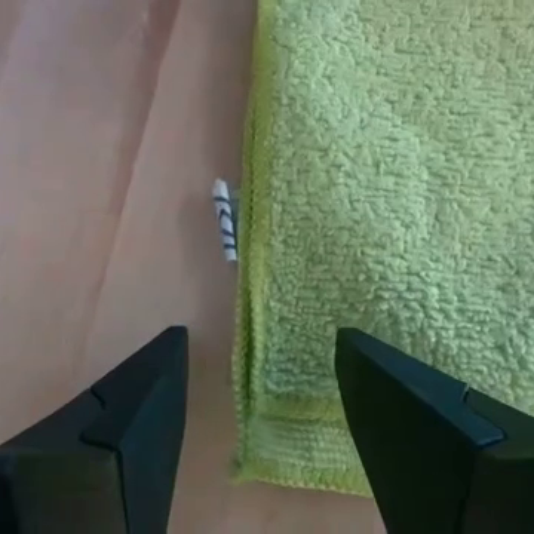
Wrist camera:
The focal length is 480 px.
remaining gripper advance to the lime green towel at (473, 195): 0.03 m
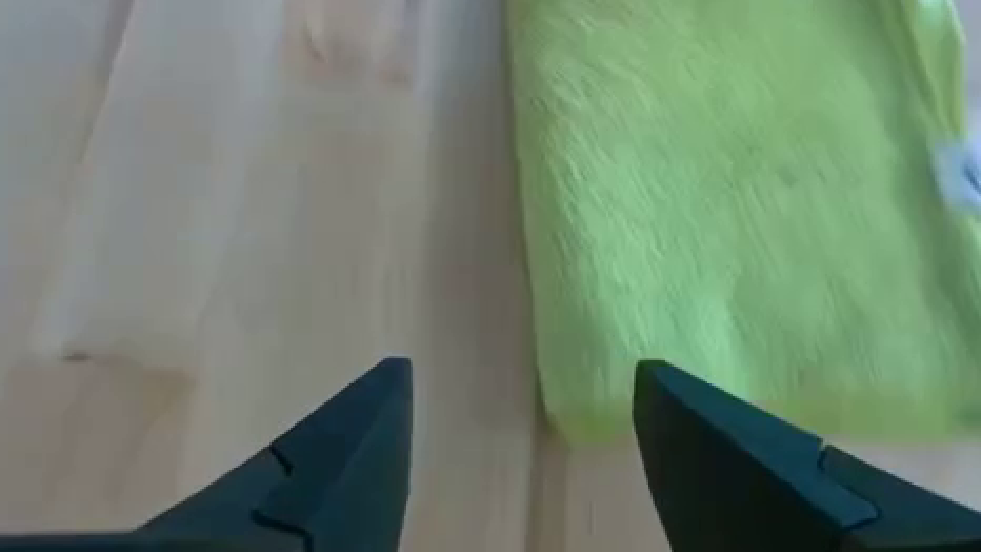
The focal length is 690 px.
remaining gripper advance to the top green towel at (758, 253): 0.09 m
